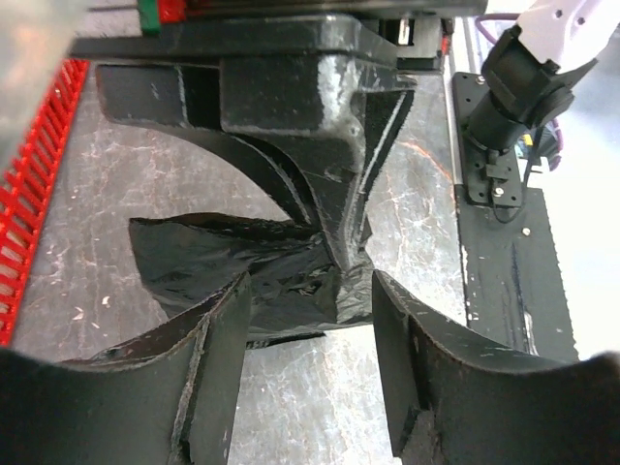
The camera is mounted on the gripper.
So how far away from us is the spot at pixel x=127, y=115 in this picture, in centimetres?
7.1 cm
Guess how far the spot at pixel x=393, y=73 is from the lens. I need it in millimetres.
90 mm
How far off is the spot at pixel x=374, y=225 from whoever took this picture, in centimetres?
41.5 cm
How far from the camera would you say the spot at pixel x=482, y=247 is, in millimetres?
419 mm
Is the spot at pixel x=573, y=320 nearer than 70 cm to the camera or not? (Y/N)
Y
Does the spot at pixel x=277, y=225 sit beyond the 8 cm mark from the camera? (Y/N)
Y
